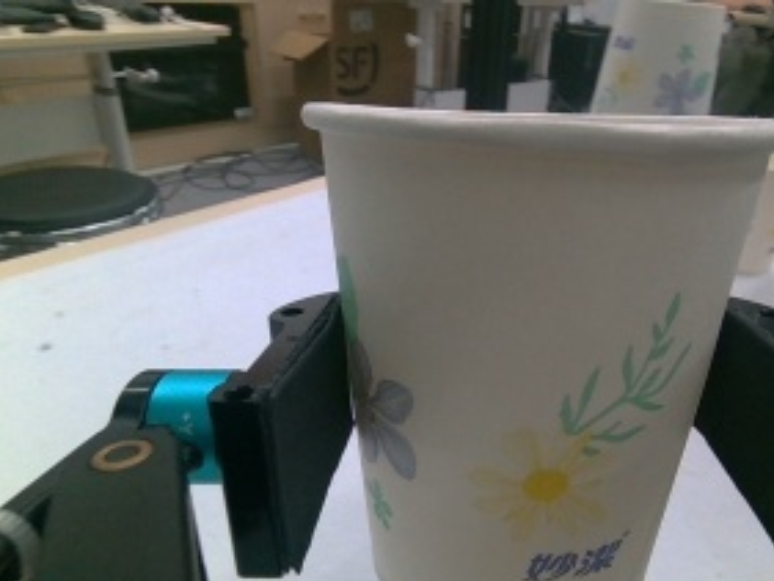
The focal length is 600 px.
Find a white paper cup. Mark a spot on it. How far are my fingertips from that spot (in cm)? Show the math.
Where the fingertips would meet: at (522, 369), depth ≈ 11.4 cm
White paper cup: at (659, 64), depth ≈ 29.4 cm
Ahead = object depth - fingertip depth = 29.4 - 11.4 = 18.0 cm
Right of the fingertips ≈ 8.3 cm
Down from the fingertips ≈ -13.8 cm
Distance = sqrt(ahead^2 + right^2 + down^2) = sqrt(18.0^2 + 8.3^2 + (-13.8)^2) = 24.2 cm
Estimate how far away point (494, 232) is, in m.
0.065
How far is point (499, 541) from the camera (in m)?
0.083
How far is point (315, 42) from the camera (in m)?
2.349
